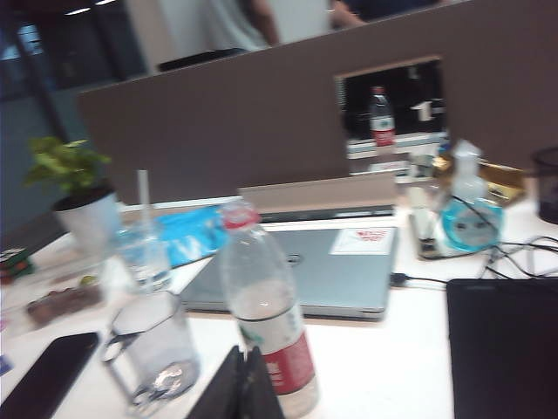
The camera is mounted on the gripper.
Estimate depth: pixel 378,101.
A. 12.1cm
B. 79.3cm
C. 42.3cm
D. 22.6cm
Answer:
B.
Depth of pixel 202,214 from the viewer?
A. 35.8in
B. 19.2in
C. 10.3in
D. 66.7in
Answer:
A.
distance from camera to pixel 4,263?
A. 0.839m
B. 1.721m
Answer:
A.
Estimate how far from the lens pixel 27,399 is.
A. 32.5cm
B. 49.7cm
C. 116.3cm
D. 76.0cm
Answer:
B.
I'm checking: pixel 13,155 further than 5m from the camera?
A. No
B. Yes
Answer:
A.
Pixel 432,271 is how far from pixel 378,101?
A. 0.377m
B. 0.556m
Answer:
A.
